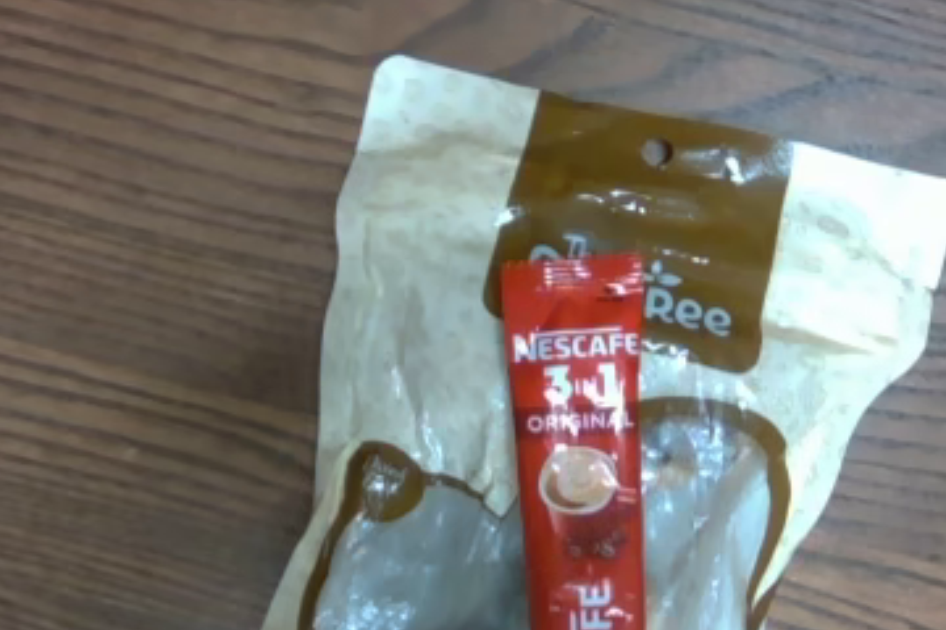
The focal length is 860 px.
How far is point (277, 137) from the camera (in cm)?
23.0
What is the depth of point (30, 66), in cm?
23.0
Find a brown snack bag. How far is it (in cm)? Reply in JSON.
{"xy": [411, 492], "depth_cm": 22.4}
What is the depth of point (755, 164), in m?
0.22
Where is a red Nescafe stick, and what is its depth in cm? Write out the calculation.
Location: (584, 597)
Opposite edges: (526, 565), (642, 563)
Span in pixels = sqrt((642 - 526)^2 + (565 - 563)^2) = 116 px
Actual span: about 2.8 cm
Depth = focal length * actual span / span in pixels = 860 * 2.8 / 116 = 20.8 cm
